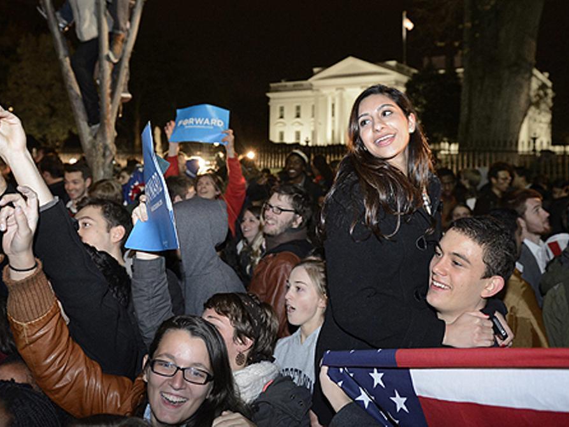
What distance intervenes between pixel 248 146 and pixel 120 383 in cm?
2123

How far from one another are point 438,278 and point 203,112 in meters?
4.58

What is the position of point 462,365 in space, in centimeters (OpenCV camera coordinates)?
(52, 45, 183)

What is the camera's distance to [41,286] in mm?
2561

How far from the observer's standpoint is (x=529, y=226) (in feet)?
18.5

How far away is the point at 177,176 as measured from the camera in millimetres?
6331

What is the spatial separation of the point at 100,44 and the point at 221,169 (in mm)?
4815

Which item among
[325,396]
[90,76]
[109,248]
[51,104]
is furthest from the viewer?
[51,104]

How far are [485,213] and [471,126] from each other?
1148 centimetres

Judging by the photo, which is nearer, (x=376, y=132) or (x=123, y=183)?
(x=376, y=132)

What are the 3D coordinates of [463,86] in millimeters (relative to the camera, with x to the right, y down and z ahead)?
(5338, -3791, 18584)

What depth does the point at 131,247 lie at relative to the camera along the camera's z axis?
309 cm

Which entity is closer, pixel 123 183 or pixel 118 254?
pixel 118 254

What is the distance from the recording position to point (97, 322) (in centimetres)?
284

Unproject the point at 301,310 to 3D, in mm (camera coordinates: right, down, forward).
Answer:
(99, 576, 3763)

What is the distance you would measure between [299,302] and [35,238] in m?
1.65

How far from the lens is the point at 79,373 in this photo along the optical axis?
2689 millimetres

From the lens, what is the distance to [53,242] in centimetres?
264

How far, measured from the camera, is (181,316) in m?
2.89

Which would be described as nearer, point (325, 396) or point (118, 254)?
point (325, 396)

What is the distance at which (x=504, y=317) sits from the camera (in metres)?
2.85

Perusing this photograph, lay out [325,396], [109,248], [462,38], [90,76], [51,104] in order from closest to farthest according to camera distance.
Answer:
[325,396]
[109,248]
[90,76]
[462,38]
[51,104]

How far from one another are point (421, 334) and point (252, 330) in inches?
47.3
